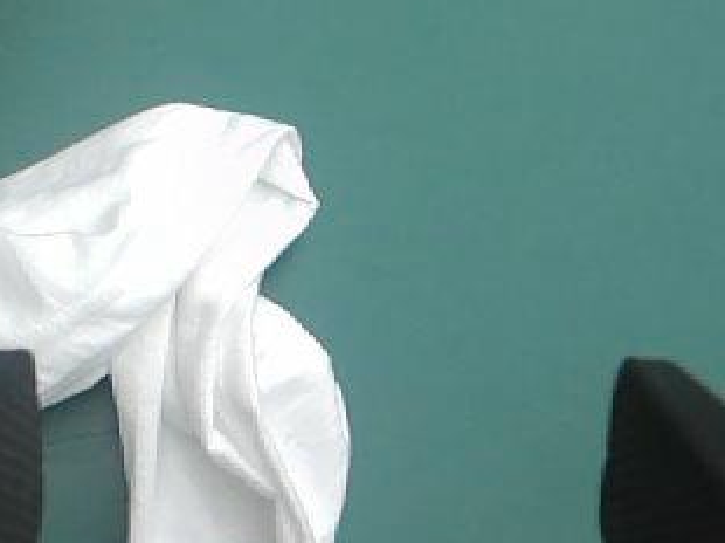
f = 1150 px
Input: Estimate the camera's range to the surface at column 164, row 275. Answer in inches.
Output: 14.1 inches
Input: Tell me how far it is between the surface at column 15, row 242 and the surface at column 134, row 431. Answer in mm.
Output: 75 millimetres
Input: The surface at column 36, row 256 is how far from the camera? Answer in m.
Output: 0.342 metres
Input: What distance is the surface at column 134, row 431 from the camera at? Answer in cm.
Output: 37.5 centimetres
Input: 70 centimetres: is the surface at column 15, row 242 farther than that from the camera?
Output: No
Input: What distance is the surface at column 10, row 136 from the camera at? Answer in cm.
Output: 39.4 centimetres
